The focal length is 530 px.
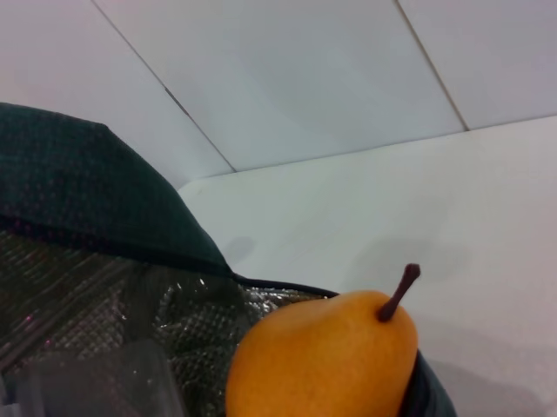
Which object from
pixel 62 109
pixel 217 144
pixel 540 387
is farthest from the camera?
pixel 62 109

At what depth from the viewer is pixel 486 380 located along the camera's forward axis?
0.281 metres

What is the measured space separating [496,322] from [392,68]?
0.792ft

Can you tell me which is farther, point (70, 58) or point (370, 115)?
point (70, 58)

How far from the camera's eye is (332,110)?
537 mm

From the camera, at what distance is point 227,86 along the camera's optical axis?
613 mm

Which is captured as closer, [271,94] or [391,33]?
[391,33]

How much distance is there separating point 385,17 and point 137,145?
56.0cm

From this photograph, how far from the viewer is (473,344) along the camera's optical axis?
0.301 m

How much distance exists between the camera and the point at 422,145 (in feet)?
1.612

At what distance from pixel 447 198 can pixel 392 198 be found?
0.189ft

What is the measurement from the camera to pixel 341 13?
442mm

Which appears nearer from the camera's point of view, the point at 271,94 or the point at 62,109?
the point at 271,94

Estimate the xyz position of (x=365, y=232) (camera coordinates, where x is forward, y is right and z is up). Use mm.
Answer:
(445, 68, -18)

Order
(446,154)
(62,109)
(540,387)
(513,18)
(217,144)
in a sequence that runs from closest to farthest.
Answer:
(540,387) → (513,18) → (446,154) → (217,144) → (62,109)

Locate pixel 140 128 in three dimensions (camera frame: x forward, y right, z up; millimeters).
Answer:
(823, -223, 129)

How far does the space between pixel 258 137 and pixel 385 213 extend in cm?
25.5

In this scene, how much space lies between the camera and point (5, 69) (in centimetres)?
92.9

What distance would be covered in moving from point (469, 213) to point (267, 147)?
1.073 feet

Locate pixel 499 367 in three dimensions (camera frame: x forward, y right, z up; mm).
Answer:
(281, 114, -83)

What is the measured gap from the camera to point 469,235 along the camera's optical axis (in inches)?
14.41

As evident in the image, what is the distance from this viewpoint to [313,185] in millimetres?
570

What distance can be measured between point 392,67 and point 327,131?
128mm
